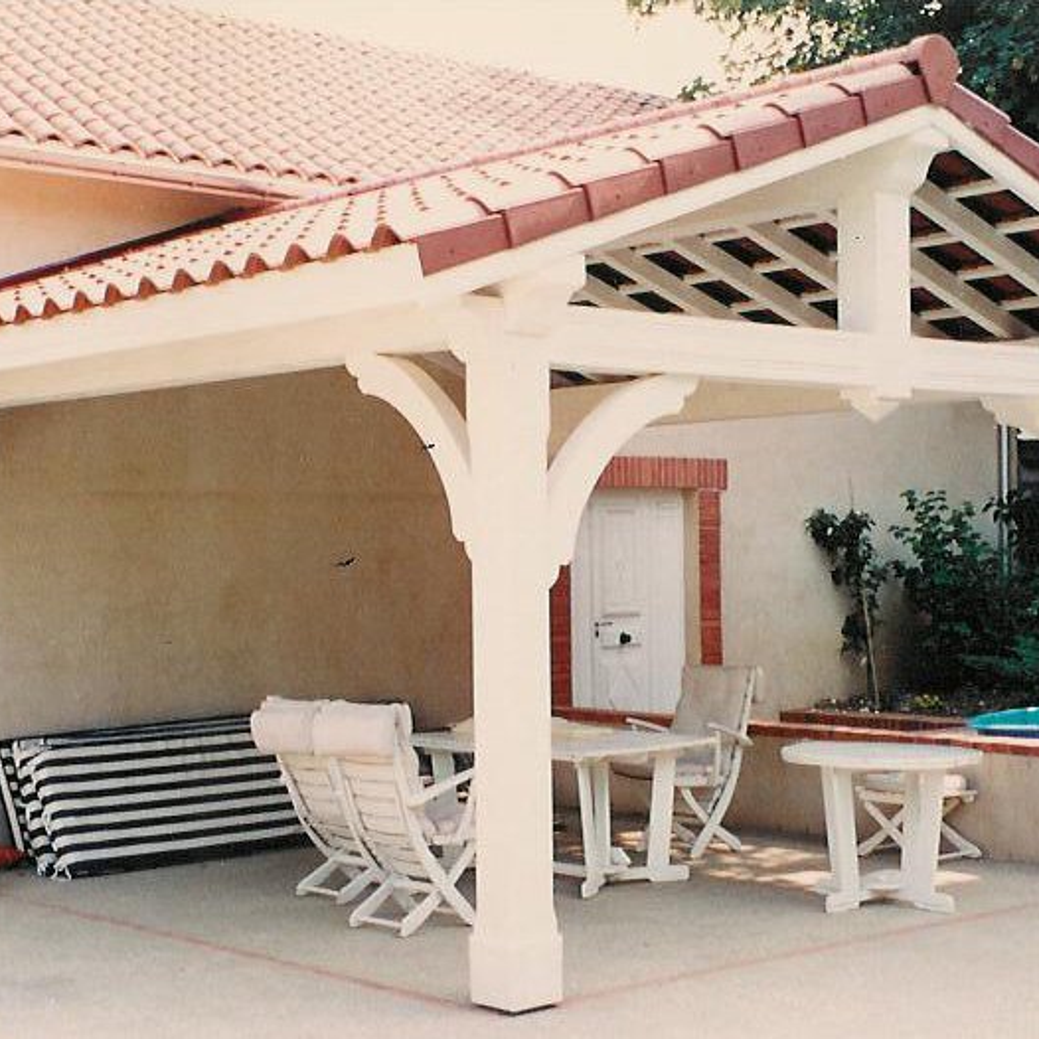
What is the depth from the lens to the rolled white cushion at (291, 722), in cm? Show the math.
Edges: (250, 720), (314, 720)
Physical size parallel to the image plane ~ 27.9 cm
Apparent size = 314 - 250 = 64 px
Focal length ~ 1900 px
Depth = focal length * physical size / apparent size = 1900 * 27.9 / 64 = 828.3 cm
